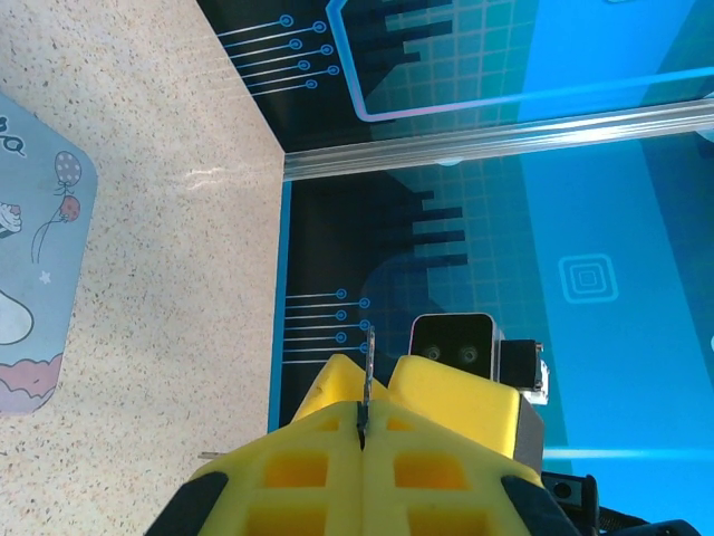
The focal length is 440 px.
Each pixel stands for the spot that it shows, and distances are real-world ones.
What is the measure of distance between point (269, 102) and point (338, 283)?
0.31 m

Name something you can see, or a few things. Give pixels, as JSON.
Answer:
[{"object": "key", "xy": [369, 360]}]

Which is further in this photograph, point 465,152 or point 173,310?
point 465,152

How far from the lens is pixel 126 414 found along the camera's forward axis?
33.9cm

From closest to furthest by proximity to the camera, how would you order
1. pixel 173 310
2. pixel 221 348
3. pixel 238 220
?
pixel 173 310
pixel 221 348
pixel 238 220

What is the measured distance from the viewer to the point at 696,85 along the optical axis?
2.178ft

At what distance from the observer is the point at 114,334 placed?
0.33m

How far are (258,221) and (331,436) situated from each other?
0.58 metres

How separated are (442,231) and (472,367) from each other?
21.74 inches

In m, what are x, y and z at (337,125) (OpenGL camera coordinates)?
(-0.033, 0.243, -0.744)

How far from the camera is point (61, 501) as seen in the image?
27.7 centimetres

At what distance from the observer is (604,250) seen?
662 mm

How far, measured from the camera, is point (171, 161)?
0.43 metres

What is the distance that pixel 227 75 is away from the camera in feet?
1.86

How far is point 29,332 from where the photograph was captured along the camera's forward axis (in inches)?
7.27

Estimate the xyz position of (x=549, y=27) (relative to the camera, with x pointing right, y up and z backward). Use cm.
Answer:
(25.6, 31.9, -57.2)

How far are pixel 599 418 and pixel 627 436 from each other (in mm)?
37

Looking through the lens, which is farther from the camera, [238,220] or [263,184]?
[263,184]
